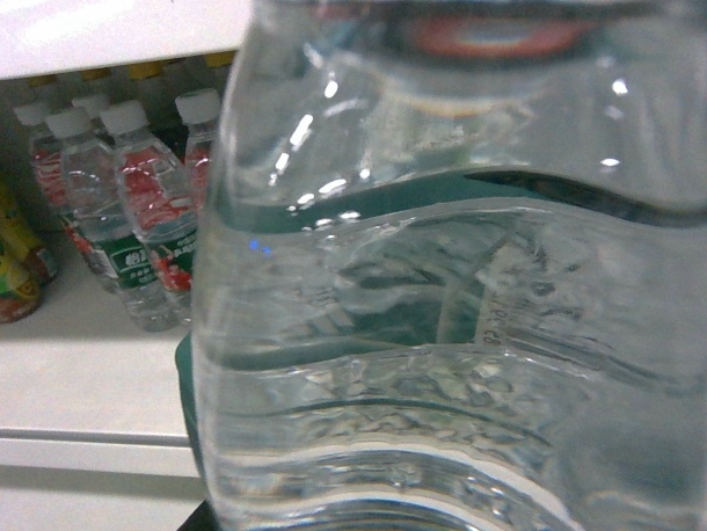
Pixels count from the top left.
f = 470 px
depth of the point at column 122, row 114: 0.367 metres
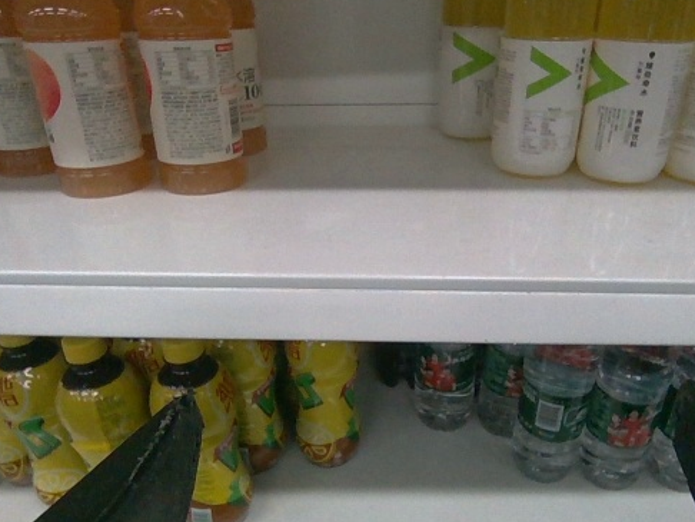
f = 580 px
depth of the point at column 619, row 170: 0.413 metres
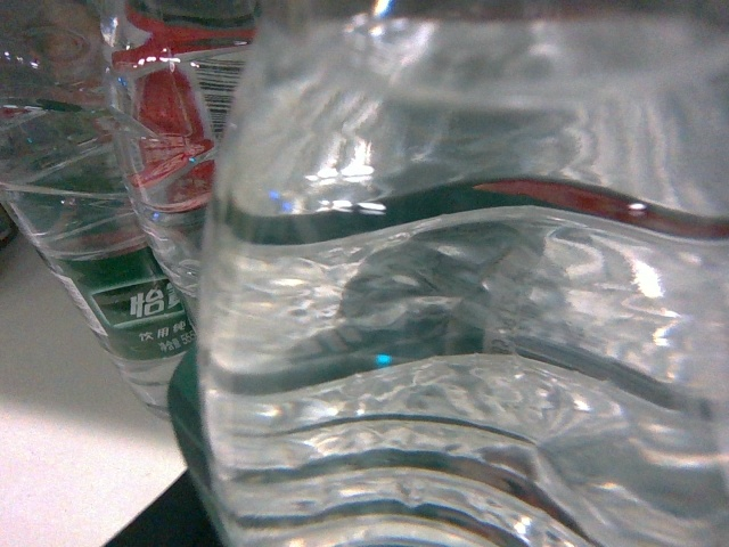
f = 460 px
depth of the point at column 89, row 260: 0.151 metres
